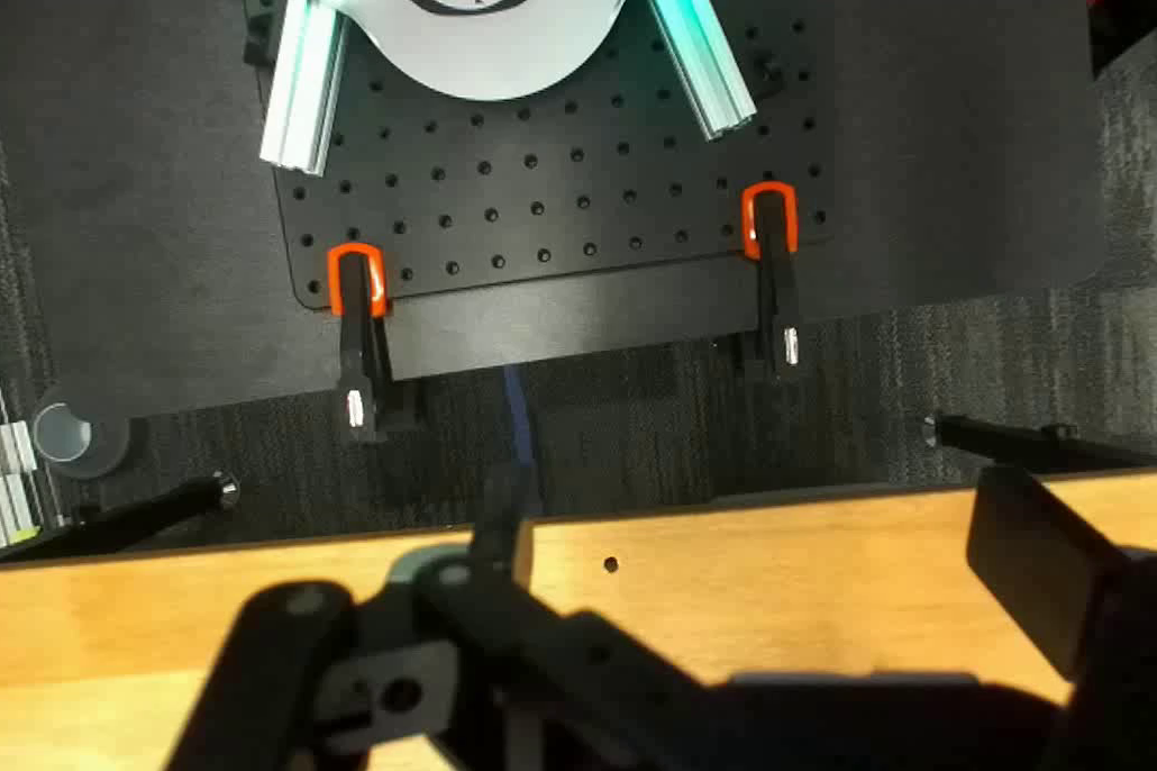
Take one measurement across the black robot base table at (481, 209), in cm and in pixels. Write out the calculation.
True size ≈ 59.0 cm
Edge pixels: (23, 209), (1098, 209)
Size in pixels = 1098 - 23 = 1075 px
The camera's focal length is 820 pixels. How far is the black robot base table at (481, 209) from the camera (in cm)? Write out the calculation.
Distance = focal length * true size / size in pixels = 820 * 59.0 / 1075 = 45.0 cm
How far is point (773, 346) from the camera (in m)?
0.441
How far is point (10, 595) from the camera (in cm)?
48.9
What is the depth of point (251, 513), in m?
1.253
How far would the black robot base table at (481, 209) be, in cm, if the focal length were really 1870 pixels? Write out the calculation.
Distance = focal length * true size / size in pixels = 1870 * 59.0 / 1075 = 102.6 cm
